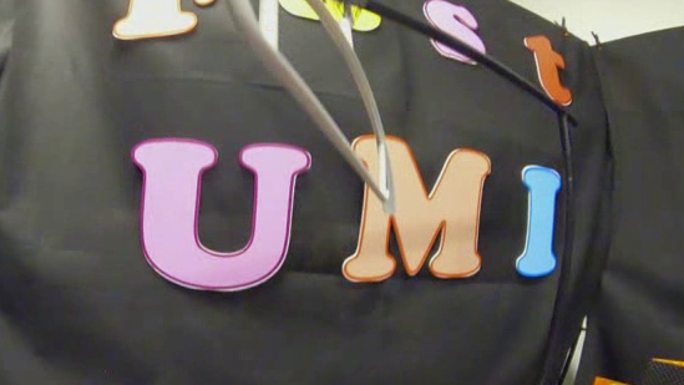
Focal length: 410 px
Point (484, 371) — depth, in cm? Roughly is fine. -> ~78 centimetres
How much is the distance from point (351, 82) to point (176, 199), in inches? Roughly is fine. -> ~16 inches
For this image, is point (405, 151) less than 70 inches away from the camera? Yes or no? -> yes
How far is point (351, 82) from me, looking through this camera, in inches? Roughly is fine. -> ~29 inches
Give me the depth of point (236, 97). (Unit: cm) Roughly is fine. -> ~66 centimetres
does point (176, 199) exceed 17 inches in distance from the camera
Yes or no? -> yes
